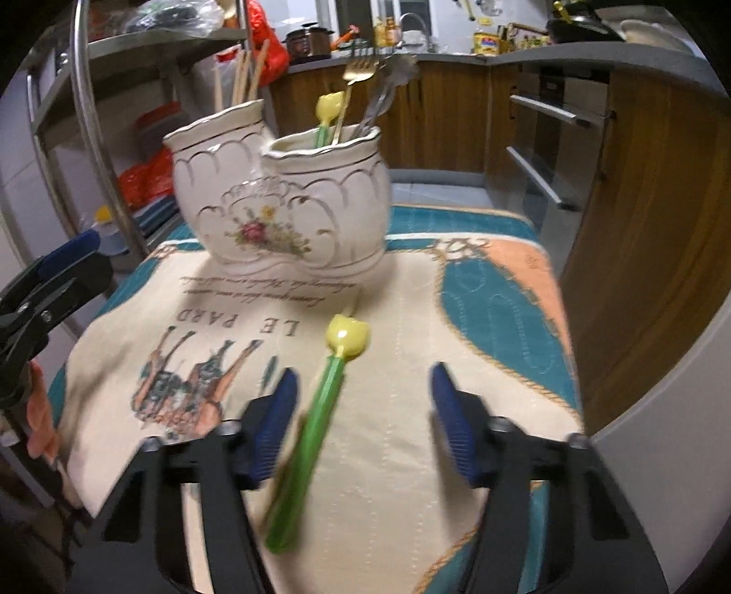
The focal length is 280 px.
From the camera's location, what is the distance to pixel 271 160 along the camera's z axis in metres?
0.15

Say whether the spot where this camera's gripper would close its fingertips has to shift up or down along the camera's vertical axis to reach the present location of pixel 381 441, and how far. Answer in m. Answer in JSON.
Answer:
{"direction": "down", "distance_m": 0.029}

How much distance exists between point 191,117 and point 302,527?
3.967ft

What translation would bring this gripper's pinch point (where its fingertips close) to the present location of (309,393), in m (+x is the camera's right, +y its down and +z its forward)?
(-0.031, 0.013, 0.015)

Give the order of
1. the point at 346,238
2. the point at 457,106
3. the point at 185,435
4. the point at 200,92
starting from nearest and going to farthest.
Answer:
the point at 185,435, the point at 346,238, the point at 200,92, the point at 457,106

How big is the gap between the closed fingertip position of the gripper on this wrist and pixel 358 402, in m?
0.02

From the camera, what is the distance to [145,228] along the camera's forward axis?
0.41m

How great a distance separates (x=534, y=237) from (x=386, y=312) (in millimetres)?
169

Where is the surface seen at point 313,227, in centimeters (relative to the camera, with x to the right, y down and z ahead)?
(-3.3, -4.7, 16.9)

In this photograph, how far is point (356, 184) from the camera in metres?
0.16

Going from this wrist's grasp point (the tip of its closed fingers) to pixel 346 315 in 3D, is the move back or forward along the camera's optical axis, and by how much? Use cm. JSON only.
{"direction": "forward", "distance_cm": 5.5}

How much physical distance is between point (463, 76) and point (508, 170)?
1.964 feet

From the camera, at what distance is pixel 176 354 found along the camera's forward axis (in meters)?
0.17

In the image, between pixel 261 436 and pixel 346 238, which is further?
pixel 346 238

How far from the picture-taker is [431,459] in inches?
4.44

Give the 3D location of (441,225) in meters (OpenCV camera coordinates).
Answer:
(0.068, -0.070, 0.243)

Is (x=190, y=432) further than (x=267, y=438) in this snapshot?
Yes

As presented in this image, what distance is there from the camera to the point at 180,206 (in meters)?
0.18

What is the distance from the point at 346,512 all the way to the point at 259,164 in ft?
0.68

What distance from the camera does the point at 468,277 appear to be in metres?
0.20

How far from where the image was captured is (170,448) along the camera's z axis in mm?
63

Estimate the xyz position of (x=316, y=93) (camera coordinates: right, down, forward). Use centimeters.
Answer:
(-26.6, -113.7, 121.4)

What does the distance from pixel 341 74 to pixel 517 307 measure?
154.5 centimetres

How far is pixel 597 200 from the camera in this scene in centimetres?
39.0

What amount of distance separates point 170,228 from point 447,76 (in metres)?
1.40

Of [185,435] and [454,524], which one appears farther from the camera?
[185,435]

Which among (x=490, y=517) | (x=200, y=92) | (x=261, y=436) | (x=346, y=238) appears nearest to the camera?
(x=490, y=517)
